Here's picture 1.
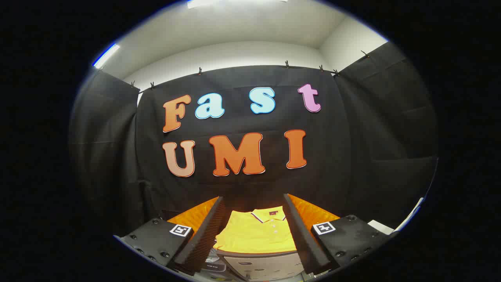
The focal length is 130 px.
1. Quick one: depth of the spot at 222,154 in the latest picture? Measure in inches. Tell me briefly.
I'd say 33.8 inches.
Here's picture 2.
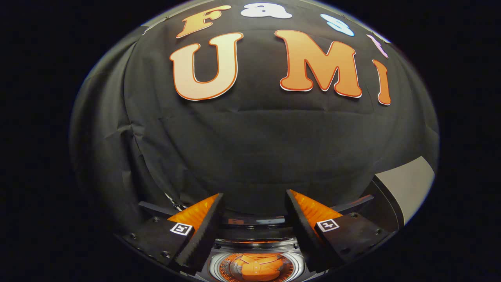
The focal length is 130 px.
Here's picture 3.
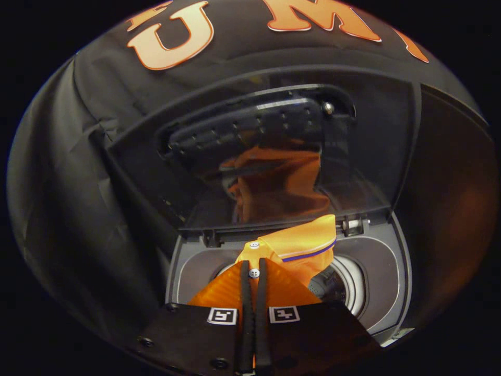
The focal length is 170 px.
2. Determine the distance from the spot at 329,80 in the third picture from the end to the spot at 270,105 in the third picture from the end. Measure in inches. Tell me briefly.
roughly 30.6 inches
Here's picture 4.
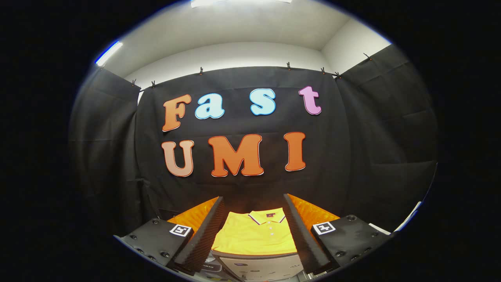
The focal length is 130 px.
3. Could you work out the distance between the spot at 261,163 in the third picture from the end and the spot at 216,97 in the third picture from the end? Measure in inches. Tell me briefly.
14.1 inches
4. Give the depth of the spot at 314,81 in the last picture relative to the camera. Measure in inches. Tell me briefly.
About 37.9 inches.
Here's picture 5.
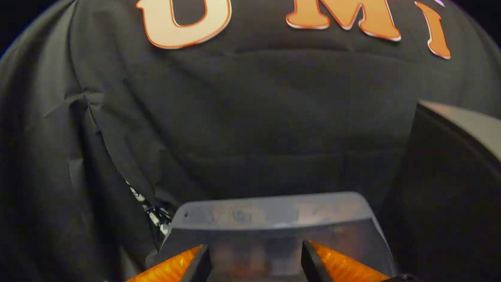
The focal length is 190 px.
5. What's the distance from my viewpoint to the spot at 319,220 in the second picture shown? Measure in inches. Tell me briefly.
Looks like 2.9 inches.
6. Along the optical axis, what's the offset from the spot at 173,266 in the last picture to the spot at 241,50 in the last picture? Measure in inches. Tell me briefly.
About 15.9 inches further away.
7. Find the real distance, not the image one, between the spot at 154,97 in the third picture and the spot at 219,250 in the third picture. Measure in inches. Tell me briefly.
About 23.6 inches, straight-line.
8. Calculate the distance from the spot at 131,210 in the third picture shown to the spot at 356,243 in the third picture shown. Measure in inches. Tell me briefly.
Looks like 27.9 inches.
